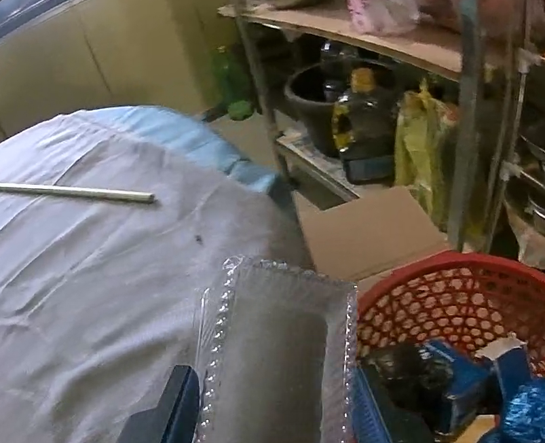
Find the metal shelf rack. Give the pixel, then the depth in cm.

column 509, row 88, 48.7 cm

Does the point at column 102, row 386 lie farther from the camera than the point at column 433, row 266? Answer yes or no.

No

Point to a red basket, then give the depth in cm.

column 441, row 285, 35.4 cm

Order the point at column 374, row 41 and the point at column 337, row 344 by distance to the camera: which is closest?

point at column 337, row 344

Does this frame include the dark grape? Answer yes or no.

No

